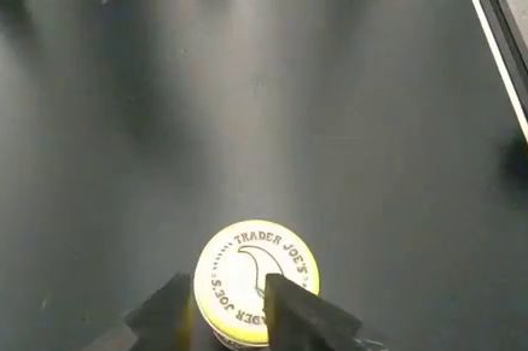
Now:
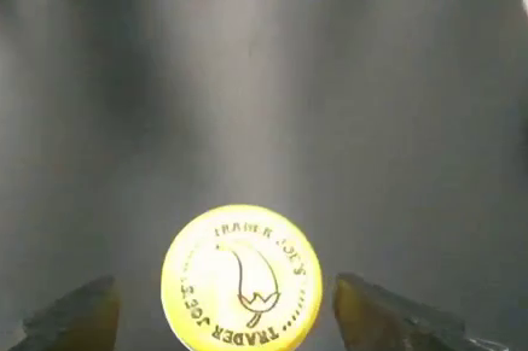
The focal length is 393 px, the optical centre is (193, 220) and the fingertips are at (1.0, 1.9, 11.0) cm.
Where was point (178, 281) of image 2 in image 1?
[209, 276]
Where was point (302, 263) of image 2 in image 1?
[304, 263]
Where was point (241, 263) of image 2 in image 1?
[257, 263]
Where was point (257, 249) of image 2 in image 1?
[269, 252]
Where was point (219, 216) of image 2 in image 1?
[240, 227]
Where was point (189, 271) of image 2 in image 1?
[217, 269]
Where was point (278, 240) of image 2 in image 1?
[285, 245]
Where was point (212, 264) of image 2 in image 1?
[235, 264]
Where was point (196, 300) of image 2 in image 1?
[223, 291]
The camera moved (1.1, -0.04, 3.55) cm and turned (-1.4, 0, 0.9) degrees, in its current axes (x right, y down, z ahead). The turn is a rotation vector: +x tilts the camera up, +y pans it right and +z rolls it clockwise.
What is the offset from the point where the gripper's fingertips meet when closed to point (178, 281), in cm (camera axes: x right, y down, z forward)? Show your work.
Match in image 1: (209, 276)
Lens distortion: small
With the camera's turn undone = (209, 276) rotated by (1.4, 0, -0.9) degrees = (210, 266)
Disparity in x = 210 - 178 = 32 px
Pixels from centre = 210 - 193 = 17 px
Depth = (focal length · move right - pixels from centre · move ahead) / disparity = (393 · 1.1 - 17 · 3.55) / 32 = (432.3 - 60.35) / 32 = 371.95 / 32 = 11.6 cm
Right of the camera = (x - centre x) · depth / focal length = (178 - 193) · 11.6 / 393 = -0.4 cm
Down from the camera = (y - centre y) · depth / focal length = (281 - 220) · 11.6 / 393 = 1.8 cm
From the fingertips = (right, down, depth) - fingertips = (-0.4, 1.8, 11.6) - (1.0, 1.9, 11.0) = (-1.4, -0.1, 0.6) cm
If I closed now, would that point be between the fingertips? maybe
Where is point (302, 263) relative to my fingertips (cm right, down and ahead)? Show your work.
Match in image 1: (304, 263)
Lens distortion: small, but the point shifts too little to triangulate reliably
Estimated depth ≈ 11.6 cm
Right of the camera = (x - centre x) · depth / focal length = (302 - 193) · 11.6 / 393 = 3.2 cm
Down from the camera = (y - centre y) · depth / focal length = (263 - 220) · 11.6 / 393 = 1.3 cm
From the fingertips = (right, down, depth) - fingertips = (3.2, 1.3, 11.6) - (1.0, 1.9, 11.0) = (2.2, -0.6, 0.6) cm
If I closed now, would that point be between the fingertips? maybe
